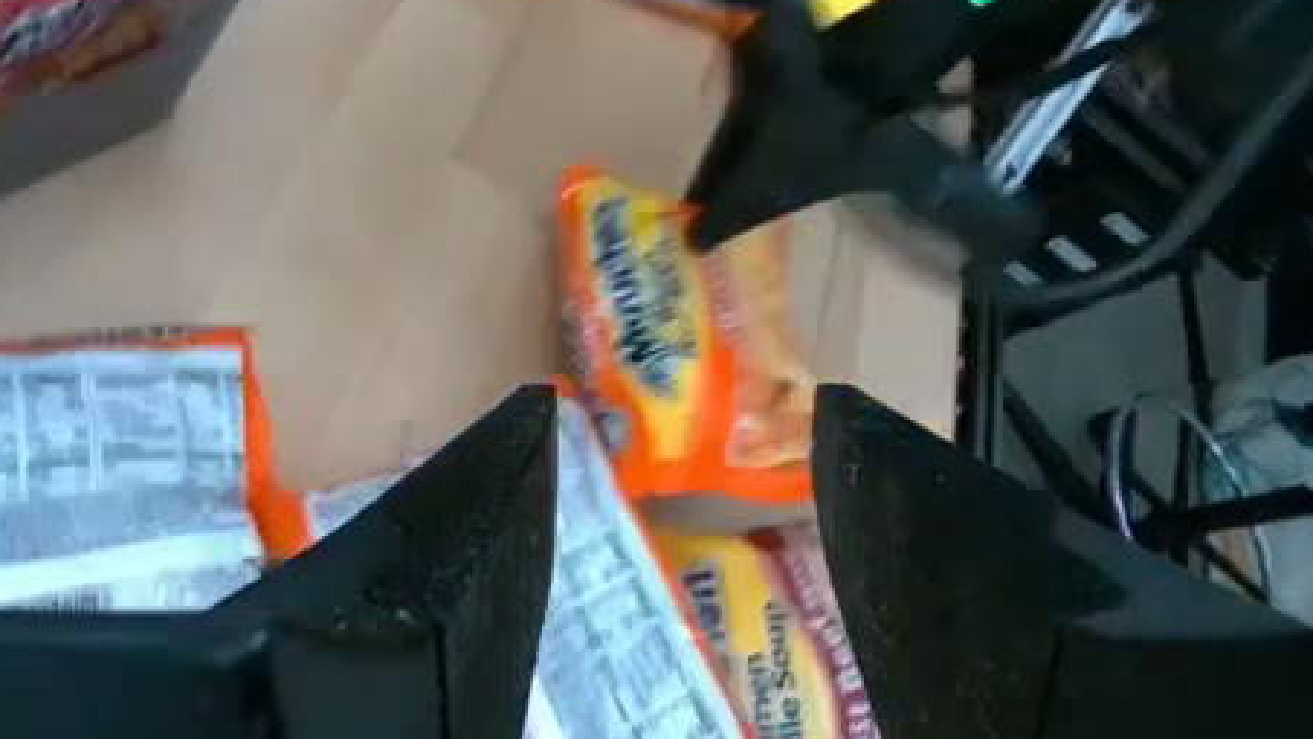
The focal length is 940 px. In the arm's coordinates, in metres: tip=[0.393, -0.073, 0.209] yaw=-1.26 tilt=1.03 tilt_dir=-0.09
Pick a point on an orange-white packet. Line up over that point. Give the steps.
Orange-white packet: pixel (42, 473)
Going straight down, the gripper lands at: (218, 668)
Offset right in the image ≈ -0.059 m
Offset up in the image ≈ 0.034 m
Image right, in the arm's axes = (cos(yaw), sin(yaw)) = (cos(-1.26), sin(-1.26)) = (0.306, -0.952)
Image up, in the arm's axes = (-sin(yaw), cos(yaw)) = (0.952, 0.306)
Move = offset right × image right + offset up × image up = -0.059 × (0.306, -0.952) + 0.034 × (0.952, 0.306) = (0.014, 0.067) m
New position = tip + move = (0.393, -0.073) + (0.014, 0.067) = (0.407, -0.006) m
Distance to move = √(0.014² + 0.067²) = 0.068 m
Lined up to begin with (within 0.02 m)? 0.068 ≥ 0.02, so no
